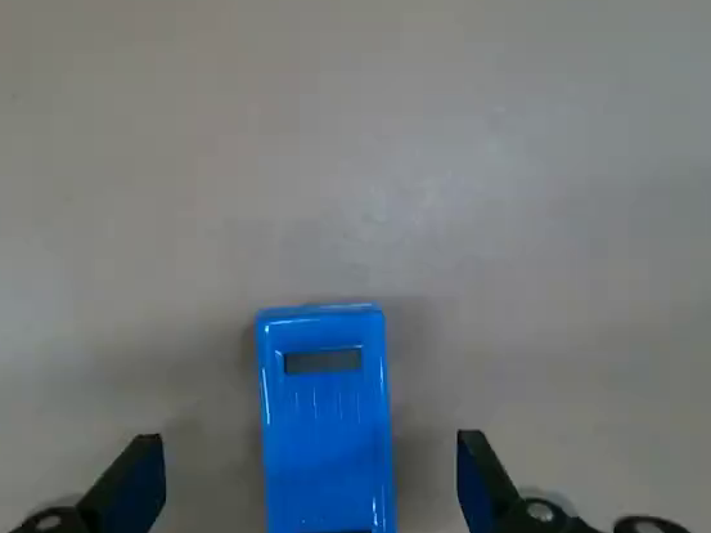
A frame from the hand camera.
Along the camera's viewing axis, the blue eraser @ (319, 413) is nineteen centimetres out.
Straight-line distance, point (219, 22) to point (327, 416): eighteen centimetres.
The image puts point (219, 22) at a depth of twenty-three centimetres.
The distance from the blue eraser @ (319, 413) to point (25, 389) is fourteen centimetres.
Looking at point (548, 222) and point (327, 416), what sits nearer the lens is point (327, 416).
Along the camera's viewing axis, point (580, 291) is twenty-three centimetres out.
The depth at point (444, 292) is twenty-three centimetres.
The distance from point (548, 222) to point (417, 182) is six centimetres.
